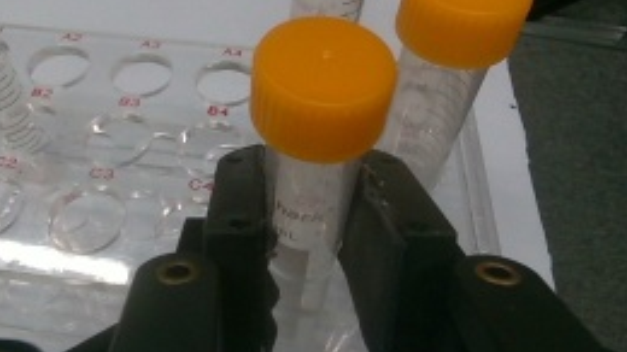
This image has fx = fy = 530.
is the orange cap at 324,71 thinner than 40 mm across Yes.
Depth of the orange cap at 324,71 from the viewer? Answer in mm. 60 mm, roughly.
